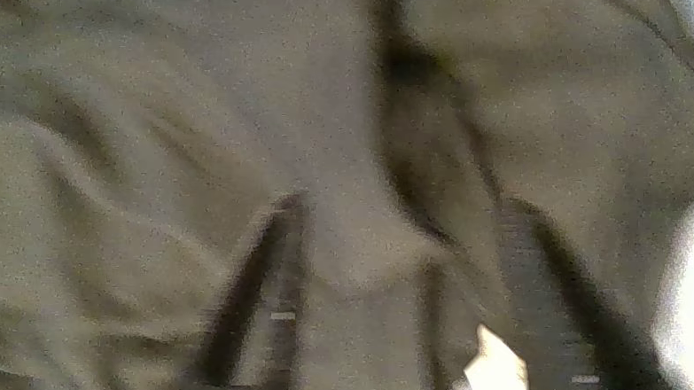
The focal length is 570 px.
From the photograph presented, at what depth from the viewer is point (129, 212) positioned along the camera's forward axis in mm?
202

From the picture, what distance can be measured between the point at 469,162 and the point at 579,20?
4.5cm

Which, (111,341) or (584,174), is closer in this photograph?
(584,174)

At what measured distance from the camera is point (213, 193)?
7.59 inches

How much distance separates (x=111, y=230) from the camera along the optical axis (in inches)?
8.40

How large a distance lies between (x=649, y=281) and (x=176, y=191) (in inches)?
5.91

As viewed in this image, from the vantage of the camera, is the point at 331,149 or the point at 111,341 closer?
the point at 331,149

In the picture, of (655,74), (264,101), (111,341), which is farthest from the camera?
(111,341)

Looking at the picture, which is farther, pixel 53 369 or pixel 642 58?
pixel 53 369

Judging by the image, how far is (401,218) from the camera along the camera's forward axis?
0.529 feet

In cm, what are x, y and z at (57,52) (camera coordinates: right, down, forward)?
(-9.8, -4.8, 19.3)

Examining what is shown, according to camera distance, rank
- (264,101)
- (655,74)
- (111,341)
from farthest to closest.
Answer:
(111,341)
(264,101)
(655,74)

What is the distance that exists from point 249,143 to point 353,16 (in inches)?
1.91

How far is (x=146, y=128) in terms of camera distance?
0.190 m

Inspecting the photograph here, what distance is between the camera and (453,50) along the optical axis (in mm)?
150

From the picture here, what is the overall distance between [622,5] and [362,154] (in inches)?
2.94

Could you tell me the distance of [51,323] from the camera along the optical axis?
232mm

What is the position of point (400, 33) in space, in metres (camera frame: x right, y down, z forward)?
(0.014, -0.043, 0.152)

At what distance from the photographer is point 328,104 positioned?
0.529 feet

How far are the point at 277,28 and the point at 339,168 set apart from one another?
0.043 m

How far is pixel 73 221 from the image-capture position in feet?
0.708

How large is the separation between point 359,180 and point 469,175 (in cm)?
3.1

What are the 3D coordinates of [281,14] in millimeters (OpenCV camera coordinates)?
(-18, -50, 159)
